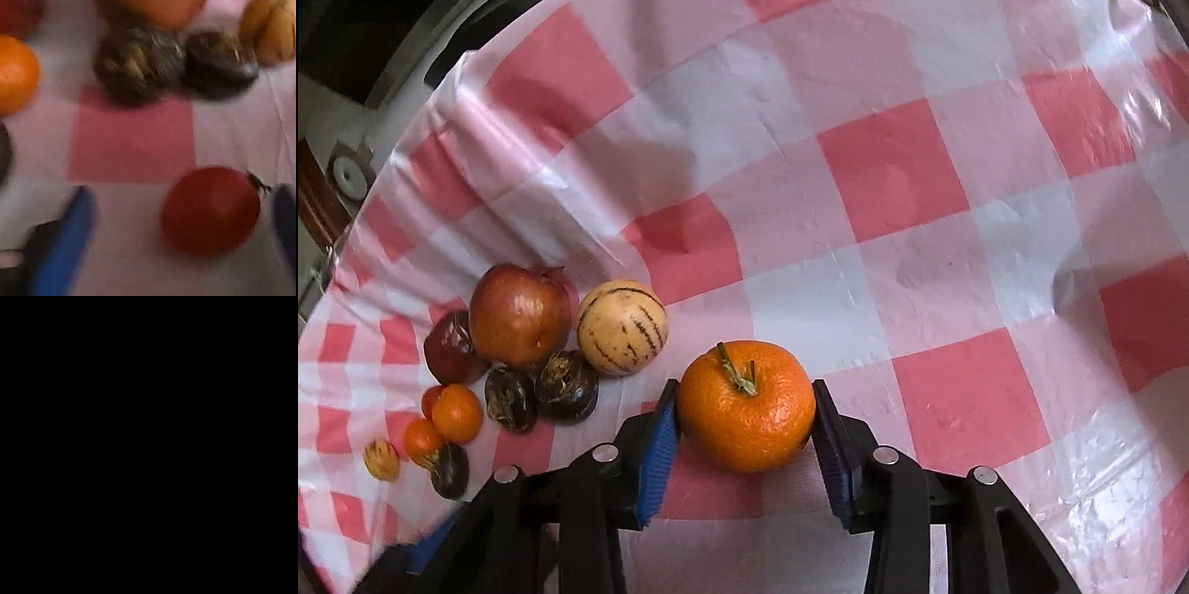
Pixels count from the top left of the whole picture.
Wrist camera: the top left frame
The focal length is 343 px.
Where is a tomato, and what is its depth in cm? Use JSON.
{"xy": [211, 211], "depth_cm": 10.9}
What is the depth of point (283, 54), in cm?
17.8
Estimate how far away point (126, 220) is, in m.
0.129
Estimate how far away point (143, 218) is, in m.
0.131
